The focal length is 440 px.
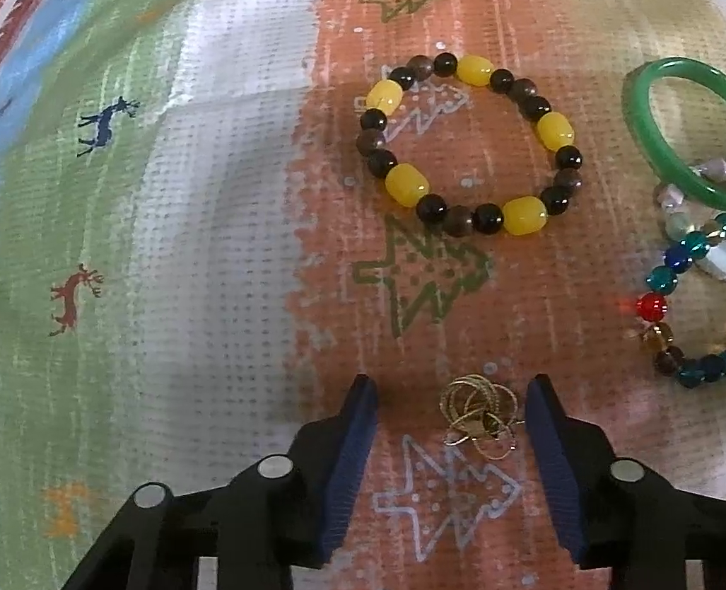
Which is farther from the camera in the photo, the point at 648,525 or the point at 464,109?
the point at 464,109

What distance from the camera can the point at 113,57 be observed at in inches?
7.15

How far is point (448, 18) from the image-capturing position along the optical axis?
158 mm

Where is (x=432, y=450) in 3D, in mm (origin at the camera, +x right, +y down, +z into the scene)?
(18, 44, 117)

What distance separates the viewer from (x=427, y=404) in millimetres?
121

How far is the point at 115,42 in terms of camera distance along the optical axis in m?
0.188

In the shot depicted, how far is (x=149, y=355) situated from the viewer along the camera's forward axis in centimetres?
13.6

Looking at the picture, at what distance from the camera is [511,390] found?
0.390 ft

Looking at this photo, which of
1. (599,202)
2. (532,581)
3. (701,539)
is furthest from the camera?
(599,202)

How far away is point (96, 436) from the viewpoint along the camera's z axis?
0.132 metres

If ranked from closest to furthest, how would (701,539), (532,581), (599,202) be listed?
(701,539)
(532,581)
(599,202)

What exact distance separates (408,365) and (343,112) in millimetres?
93

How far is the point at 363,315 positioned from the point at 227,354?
45mm

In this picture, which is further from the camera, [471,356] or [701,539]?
[471,356]

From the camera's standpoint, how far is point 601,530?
0.195 feet

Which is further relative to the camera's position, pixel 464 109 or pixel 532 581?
pixel 464 109

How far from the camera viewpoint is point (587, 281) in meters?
0.123

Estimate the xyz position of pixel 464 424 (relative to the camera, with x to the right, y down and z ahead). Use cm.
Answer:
(2.8, 3.7, 11.8)

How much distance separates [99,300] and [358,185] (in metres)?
0.108

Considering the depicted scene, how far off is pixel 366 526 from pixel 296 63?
0.170 meters

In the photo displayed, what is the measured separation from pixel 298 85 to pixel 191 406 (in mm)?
123

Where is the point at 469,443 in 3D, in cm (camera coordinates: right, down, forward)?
(2.9, 4.3, 11.7)

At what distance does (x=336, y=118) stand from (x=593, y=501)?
0.471ft
